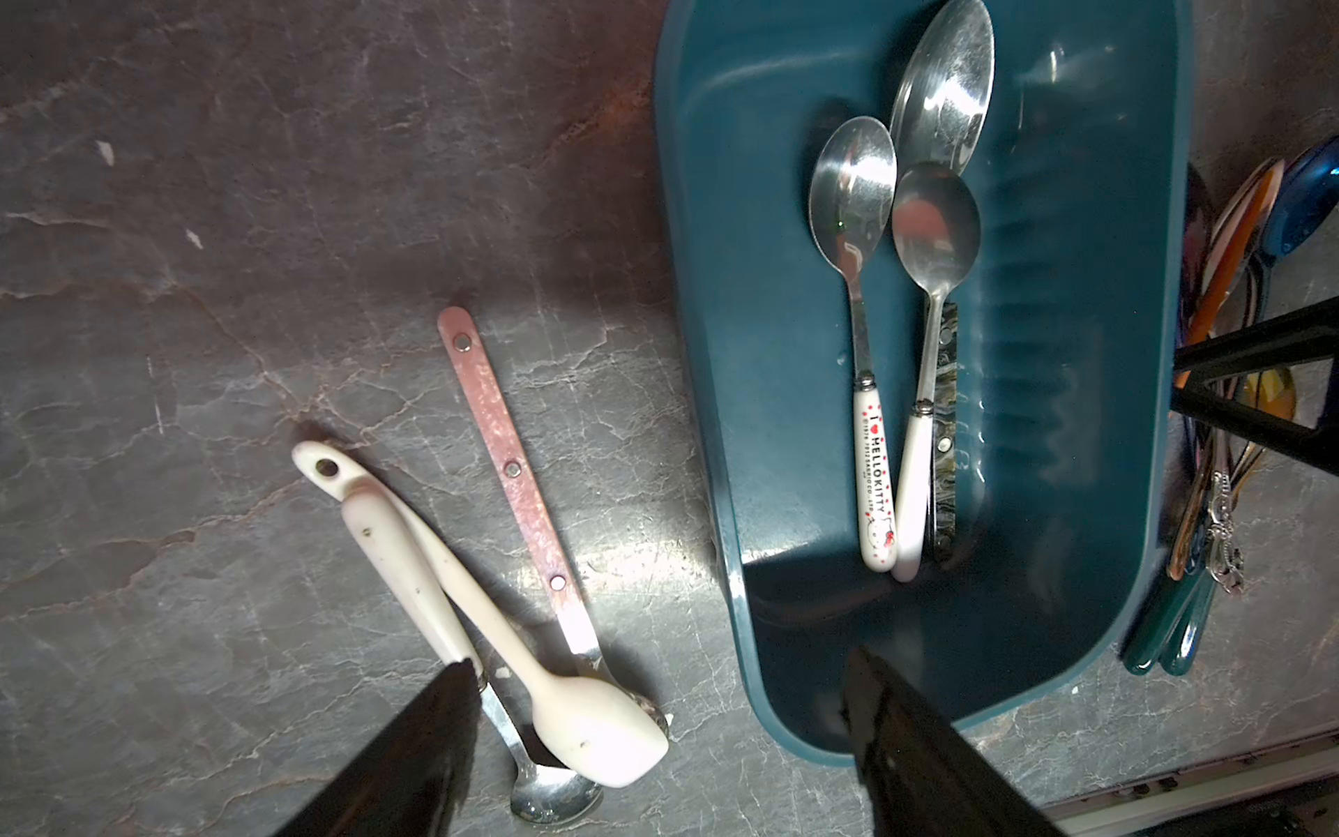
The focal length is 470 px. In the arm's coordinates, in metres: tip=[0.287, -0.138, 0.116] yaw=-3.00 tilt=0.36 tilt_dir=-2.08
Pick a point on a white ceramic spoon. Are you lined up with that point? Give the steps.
White ceramic spoon: pixel (593, 725)
Where the gripper would land: (609, 497)
Gap right in the picture ~ -0.011 m
Gap up in the picture ~ -0.077 m
Picture right, in the arm's axes = (cos(yaw), sin(yaw)) = (cos(-3.00), sin(-3.00)) = (-0.990, -0.141)
Picture up, in the arm's axes = (-sin(yaw), cos(yaw)) = (0.141, -0.990)
Move = gap right * picture right + gap up * picture up = -0.011 * (-0.990, -0.141) + (-0.077) * (0.141, -0.990) = (0.000, 0.078) m
Target = tip + move = (0.287, -0.138) + (0.000, 0.078) = (0.287, -0.060) m
Length of the move = sqrt(0.000**2 + 0.078**2) = 0.078 m
Lined up (within 0.02 m)? 0.078 >= 0.02, so no
